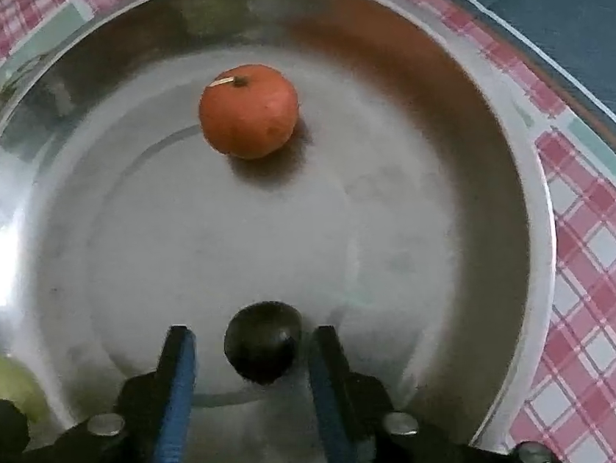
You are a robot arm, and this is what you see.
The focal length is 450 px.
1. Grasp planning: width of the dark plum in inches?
0.9
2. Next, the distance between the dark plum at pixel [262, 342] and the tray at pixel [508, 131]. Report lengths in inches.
3.9
